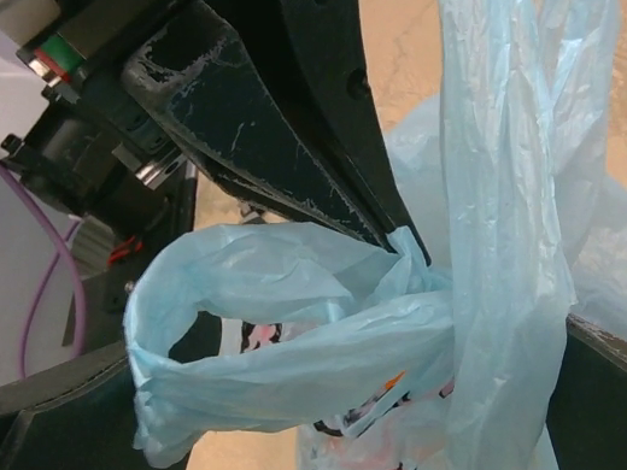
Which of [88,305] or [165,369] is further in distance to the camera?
[88,305]

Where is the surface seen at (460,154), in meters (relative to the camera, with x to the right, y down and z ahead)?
(0.031, -0.017, 0.107)

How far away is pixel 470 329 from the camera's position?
10.7 cm

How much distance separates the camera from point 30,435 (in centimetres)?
7.3

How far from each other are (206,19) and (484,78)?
0.180ft

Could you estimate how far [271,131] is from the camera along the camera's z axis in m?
0.125

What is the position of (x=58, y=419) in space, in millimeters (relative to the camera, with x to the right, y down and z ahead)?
(-36, 26, 80)

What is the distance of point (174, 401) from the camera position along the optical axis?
0.105 m

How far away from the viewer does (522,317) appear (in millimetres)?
102

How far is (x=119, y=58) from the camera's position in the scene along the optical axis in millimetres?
99

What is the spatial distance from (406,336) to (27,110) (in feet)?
1.247

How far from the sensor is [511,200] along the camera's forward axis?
0.335 feet

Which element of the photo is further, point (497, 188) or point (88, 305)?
point (88, 305)

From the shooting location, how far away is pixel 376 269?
0.518 feet

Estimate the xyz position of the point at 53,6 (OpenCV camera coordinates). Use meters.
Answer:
(-0.045, -0.040, 0.095)

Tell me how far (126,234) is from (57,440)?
0.455 meters

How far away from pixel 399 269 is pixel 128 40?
9.9cm

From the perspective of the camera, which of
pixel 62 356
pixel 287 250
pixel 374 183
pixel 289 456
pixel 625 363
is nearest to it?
pixel 625 363

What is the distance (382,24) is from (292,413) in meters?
0.488

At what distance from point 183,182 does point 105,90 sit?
444mm

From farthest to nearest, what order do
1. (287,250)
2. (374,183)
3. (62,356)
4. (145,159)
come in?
(62,356), (145,159), (374,183), (287,250)

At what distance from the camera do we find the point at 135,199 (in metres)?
0.489
